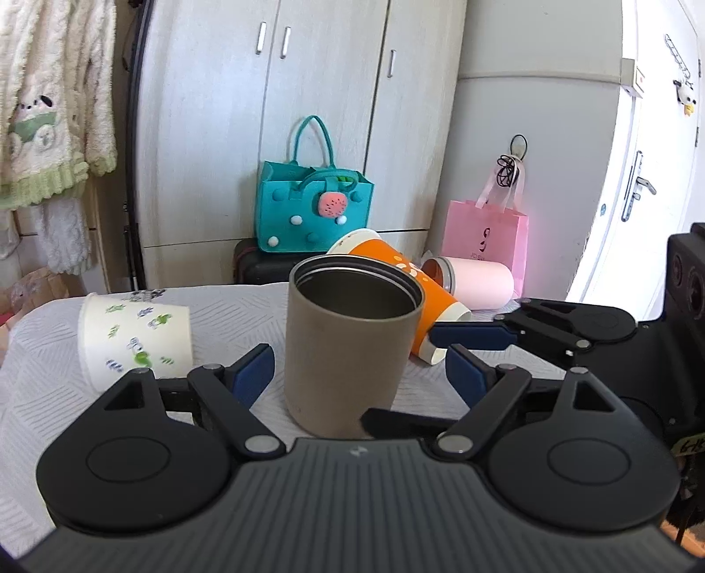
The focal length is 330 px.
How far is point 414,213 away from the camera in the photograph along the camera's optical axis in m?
1.227

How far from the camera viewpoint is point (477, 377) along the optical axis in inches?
4.45

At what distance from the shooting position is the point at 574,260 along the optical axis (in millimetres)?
733

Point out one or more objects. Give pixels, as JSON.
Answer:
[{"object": "white cloth", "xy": [39, 396]}]

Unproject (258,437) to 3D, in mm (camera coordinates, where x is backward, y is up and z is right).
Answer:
(-61, -35, -21)

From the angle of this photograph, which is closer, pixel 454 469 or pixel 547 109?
pixel 454 469

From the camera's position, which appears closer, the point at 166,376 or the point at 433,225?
the point at 166,376

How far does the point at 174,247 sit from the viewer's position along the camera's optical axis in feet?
2.739

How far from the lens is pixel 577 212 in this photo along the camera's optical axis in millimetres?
716

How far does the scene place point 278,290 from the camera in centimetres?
35.0

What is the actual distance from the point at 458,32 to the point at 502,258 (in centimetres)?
86.1

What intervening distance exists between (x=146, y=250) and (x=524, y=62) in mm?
1284

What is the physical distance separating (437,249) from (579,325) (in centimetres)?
113.5

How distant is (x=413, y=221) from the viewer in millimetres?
1238

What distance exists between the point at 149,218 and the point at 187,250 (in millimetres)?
148

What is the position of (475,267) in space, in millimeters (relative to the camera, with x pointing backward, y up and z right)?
(-359, 4, 136)

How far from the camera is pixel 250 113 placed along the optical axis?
2.578 ft

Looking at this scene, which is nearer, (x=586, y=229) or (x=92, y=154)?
(x=92, y=154)
